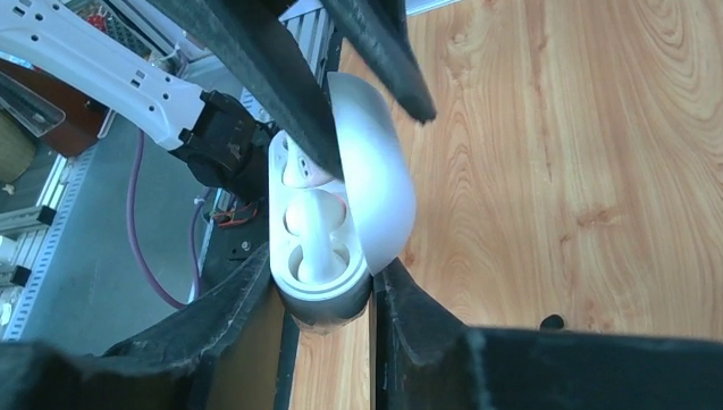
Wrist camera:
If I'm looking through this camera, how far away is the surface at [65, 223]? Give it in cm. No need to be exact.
The camera is 80 cm from the surface at [65, 223].
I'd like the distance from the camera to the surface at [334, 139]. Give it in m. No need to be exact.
0.12 m.
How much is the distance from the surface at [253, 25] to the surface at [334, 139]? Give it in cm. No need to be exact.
Close to 4 cm.
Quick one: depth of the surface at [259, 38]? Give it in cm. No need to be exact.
About 12 cm.
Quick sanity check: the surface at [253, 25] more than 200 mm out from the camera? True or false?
False
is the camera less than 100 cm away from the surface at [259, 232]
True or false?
True
